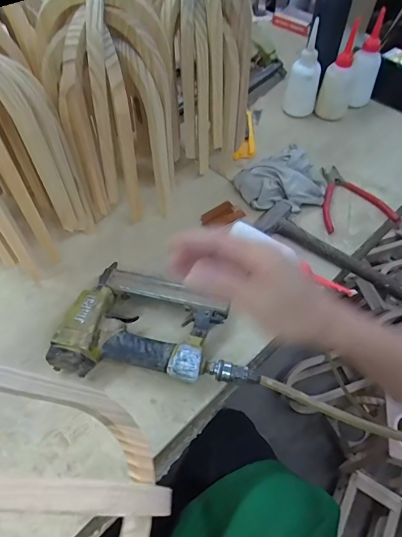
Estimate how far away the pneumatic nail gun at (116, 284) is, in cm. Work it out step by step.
Opposite edges: (63, 315), (202, 362)
Physical size ≈ 17.9 cm
Apparent size = √((202 - 63)² + (362 - 315)²) = 147 px
Focal length ≈ 370 px
Depth = focal length · physical size / apparent size = 370 · 17.9 / 147 = 45.1 cm
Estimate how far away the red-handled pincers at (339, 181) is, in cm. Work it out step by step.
Opposite edges: (323, 219), (400, 219)
Physical size ≈ 12.8 cm
Apparent size = 400 - 323 = 77 px
Depth = focal length · physical size / apparent size = 370 · 12.8 / 77 = 61.5 cm
